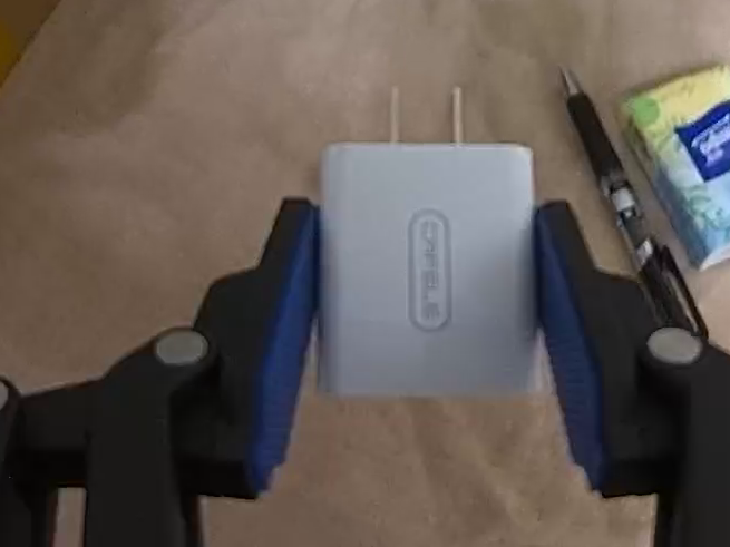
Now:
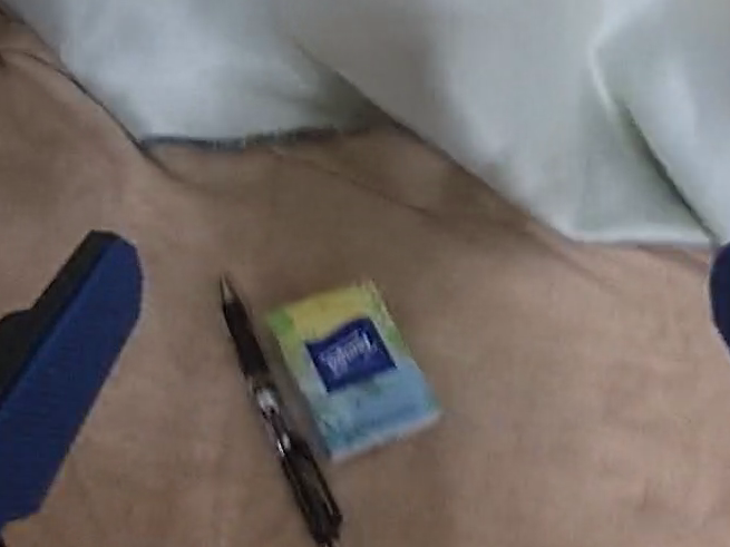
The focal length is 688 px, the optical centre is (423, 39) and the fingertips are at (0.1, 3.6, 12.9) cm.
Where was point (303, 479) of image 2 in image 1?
[665, 293]
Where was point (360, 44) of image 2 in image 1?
out of view
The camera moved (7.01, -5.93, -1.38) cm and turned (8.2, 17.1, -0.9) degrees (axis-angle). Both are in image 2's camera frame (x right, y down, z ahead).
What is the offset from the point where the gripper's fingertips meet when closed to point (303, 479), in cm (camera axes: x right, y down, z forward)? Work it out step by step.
Match in image 1: (665, 293)
Lens distortion: too large to triangulate
Depth by eye ≈ 24.5 cm
Right of the camera ≈ -5.1 cm
Down from the camera ≈ 18.7 cm
From the fingertips = (right, down, depth) - fingertips = (-5.1, 18.7, 24.5) - (0.1, 3.6, 12.9) = (-5.2, 15.1, 11.6) cm
Would the fingertips close on that exact spot? no
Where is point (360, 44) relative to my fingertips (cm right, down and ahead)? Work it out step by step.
Match in image 1: out of view, so can't triangulate
Depth by eye ≈ 29.6 cm
Right of the camera = (x - centre x) × depth / focal length = (360 - 423) × 29.6 / 688 = -2.7 cm
Down from the camera = (y - centre y) × depth / focal length = (44 - 39) × 29.6 / 688 = 0.2 cm
From the fingertips = (right, down, depth) - fingertips = (-2.7, 0.2, 29.6) - (0.1, 3.6, 12.9) = (-2.8, -3.4, 16.7) cm
Would the fingertips close on that exact spot? no
